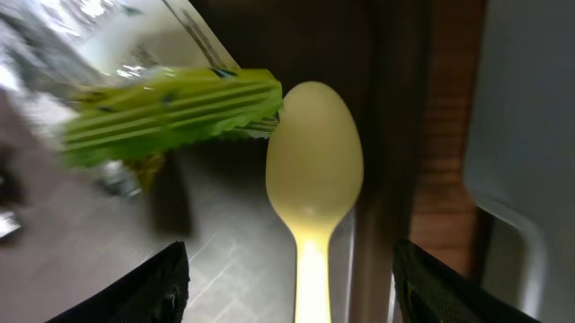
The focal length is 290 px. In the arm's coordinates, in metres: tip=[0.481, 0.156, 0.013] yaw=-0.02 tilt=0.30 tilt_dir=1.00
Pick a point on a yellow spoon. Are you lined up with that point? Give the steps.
Yellow spoon: at (314, 169)
Going straight down, the gripper lands at: (278, 246)
Error right in the image ~ 0.010 m
Error up in the image ~ 0.031 m
Image right, in the arm's axes = (cos(yaw), sin(yaw)) = (cos(-0.02), sin(-0.02)) = (1.000, -0.020)
Image up, in the arm's axes = (-sin(yaw), cos(yaw)) = (0.020, 1.000)
Move = error right * image right + error up * image up = 0.010 * (1.000, -0.020) + 0.031 * (0.020, 1.000) = (0.011, 0.031) m
Target = tip + move = (0.481, 0.156) + (0.011, 0.031) = (0.492, 0.187) m
Distance to move = sqrt(0.011**2 + 0.031**2) = 0.033 m
Lined up (within 0.02 m)? 0.033 >= 0.02, so no
